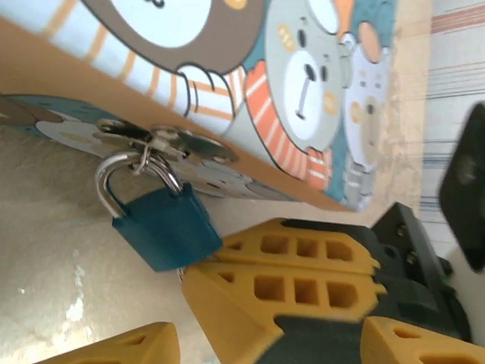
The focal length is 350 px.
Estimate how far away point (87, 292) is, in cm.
12.3
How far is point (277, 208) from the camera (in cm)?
21.9
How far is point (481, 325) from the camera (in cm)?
11.8
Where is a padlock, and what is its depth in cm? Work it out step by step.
Pixel: (166, 225)
Opposite edges: (119, 231), (190, 186)
Size in the image = sqrt((190 - 119)^2 + (231 - 186)^2) = 84 px
Actual size: about 2.4 cm
Distance = focal length * actual size / size in the image = 350 * 2.4 / 84 = 10.0 cm
